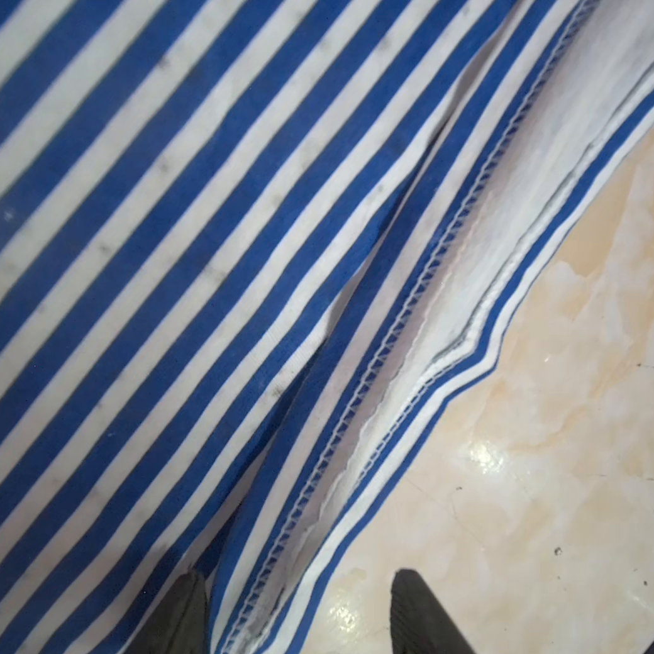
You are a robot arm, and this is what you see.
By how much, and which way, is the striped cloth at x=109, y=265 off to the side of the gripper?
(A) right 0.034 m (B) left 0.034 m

B

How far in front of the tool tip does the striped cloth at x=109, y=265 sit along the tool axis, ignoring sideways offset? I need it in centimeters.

2.0 cm

